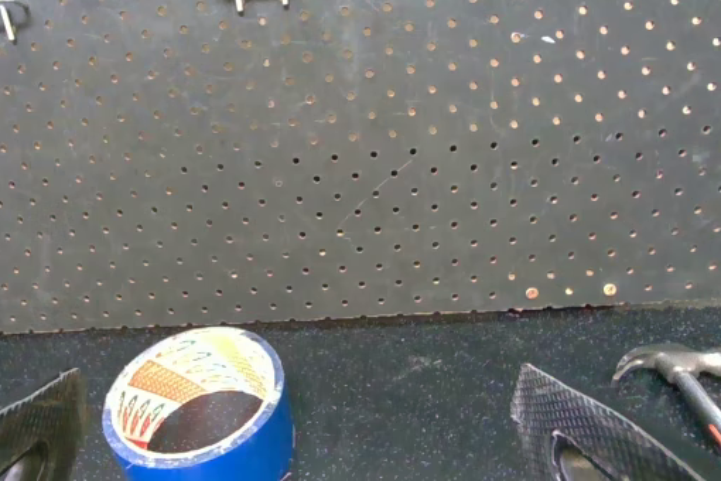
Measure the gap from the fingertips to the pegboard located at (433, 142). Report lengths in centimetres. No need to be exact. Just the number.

23

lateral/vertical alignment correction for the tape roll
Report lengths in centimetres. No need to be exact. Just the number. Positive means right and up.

(-6, -16)

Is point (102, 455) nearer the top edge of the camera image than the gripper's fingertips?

no

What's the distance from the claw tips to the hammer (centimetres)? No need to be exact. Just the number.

27

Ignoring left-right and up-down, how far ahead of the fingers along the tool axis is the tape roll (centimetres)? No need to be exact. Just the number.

11

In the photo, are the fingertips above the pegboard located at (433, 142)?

no

